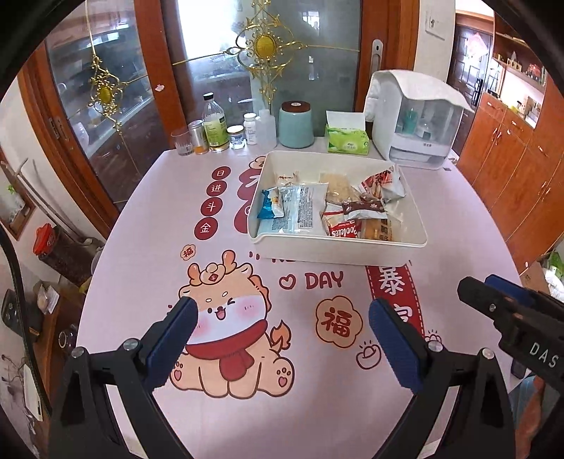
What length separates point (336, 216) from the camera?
0.390m

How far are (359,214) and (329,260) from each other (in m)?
0.102

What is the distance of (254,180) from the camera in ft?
1.809

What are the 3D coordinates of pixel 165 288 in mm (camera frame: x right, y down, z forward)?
(-227, 96, 377)

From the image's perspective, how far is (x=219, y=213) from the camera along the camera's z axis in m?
0.486

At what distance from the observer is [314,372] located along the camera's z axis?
11.18 inches

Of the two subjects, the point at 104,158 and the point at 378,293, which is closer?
the point at 378,293

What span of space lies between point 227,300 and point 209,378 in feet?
0.462

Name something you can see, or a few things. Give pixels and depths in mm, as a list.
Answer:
- white tray (338, 252): 357 mm
- pink worktop (458, 219): 451 mm
- white lidded appliance (420, 117): 451 mm
- snacks (328, 207): 412 mm
- pale teal canister (296, 124): 571 mm
- green tissue box (347, 136): 578 mm

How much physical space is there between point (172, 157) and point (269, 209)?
1.690 feet

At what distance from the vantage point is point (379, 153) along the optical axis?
623mm

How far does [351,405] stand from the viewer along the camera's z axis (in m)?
0.245

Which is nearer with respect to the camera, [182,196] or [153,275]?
[153,275]

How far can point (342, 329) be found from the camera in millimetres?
323

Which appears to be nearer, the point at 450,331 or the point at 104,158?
the point at 450,331

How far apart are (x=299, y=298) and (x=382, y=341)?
0.275 m

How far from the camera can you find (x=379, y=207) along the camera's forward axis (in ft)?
1.282

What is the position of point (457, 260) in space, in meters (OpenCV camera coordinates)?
(0.410, 0.048, 0.380)
